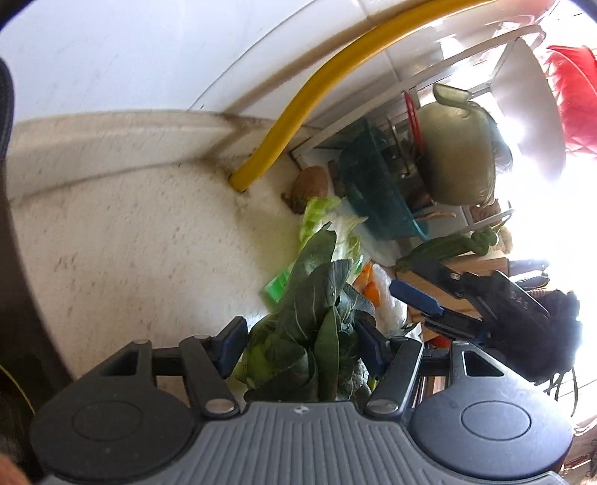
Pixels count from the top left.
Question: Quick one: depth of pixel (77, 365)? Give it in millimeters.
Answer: Approx. 94 millimeters

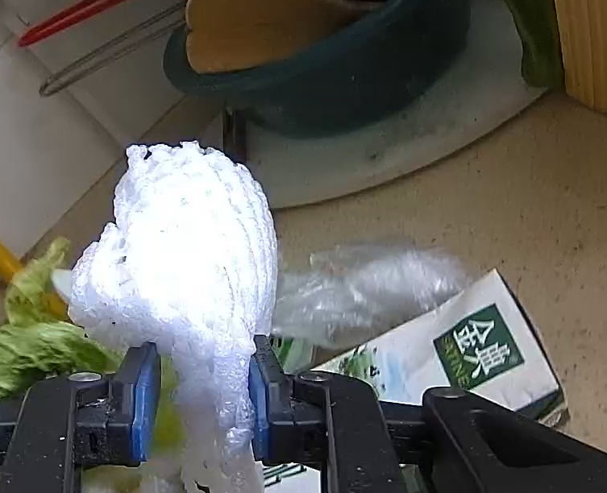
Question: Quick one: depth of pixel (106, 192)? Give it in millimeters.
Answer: Approx. 436 millimeters

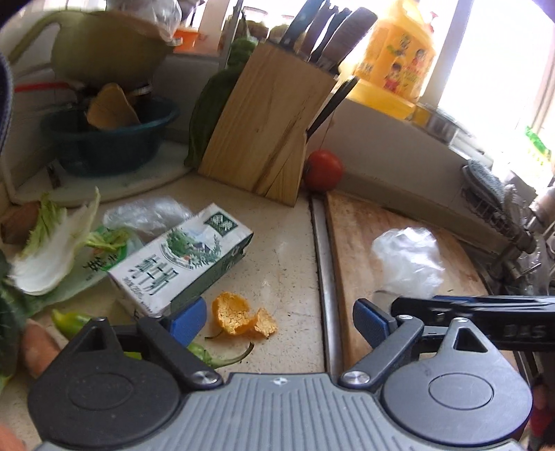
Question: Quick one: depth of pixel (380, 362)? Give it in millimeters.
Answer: Approx. 62 millimeters

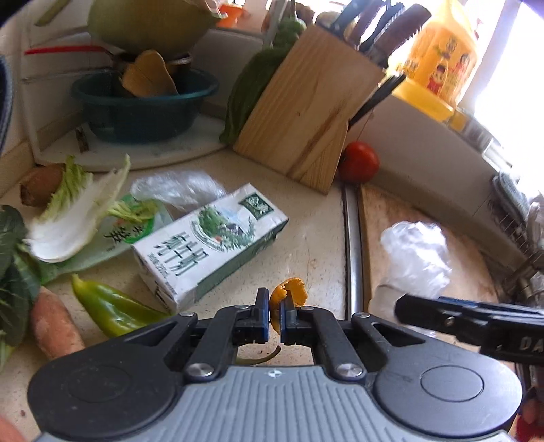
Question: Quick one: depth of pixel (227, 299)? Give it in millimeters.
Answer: Approx. 209 millimeters

